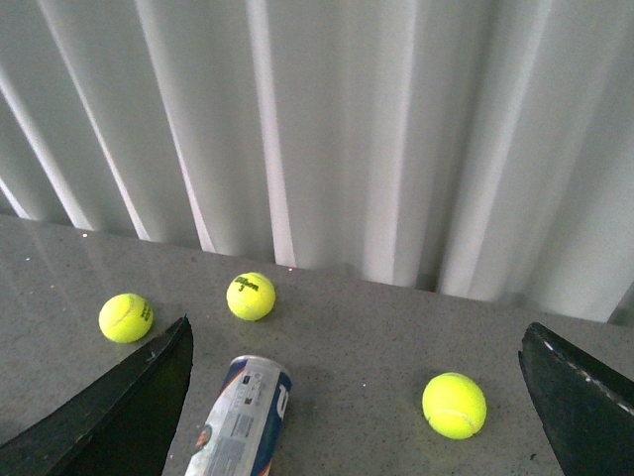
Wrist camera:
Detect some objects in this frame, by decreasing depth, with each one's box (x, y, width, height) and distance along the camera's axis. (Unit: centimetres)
- yellow tennis ball: [226, 272, 49, 49], 54.2 cm
- yellow tennis ball: [99, 294, 55, 49], 51.6 cm
- yellow tennis ball: [422, 373, 64, 66], 40.7 cm
- silver blue can: [185, 355, 106, 121], 37.2 cm

